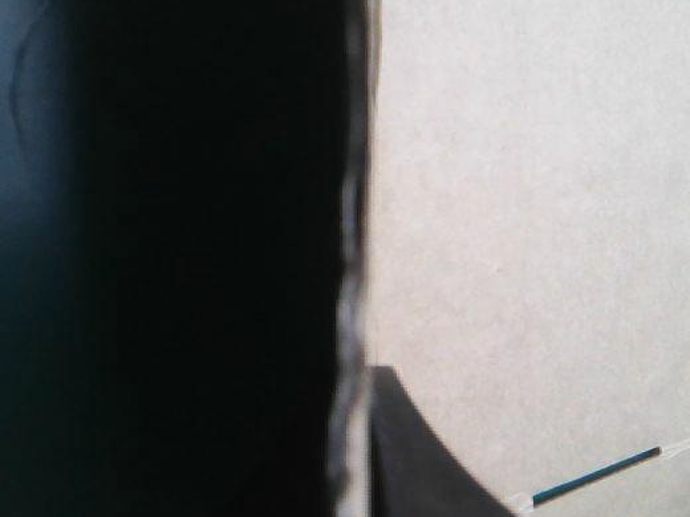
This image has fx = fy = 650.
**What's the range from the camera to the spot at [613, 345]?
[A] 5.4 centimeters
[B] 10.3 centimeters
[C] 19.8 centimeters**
[C] 19.8 centimeters

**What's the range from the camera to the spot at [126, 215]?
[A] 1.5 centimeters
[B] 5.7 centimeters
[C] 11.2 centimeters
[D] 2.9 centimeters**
[C] 11.2 centimeters

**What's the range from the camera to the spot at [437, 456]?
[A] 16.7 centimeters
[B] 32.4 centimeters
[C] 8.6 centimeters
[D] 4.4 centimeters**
[C] 8.6 centimeters

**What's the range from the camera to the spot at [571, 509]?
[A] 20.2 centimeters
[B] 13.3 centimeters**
[A] 20.2 centimeters

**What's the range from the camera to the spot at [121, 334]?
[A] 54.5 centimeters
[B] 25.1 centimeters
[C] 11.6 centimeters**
[C] 11.6 centimeters

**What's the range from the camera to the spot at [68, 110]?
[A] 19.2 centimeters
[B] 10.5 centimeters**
[B] 10.5 centimeters

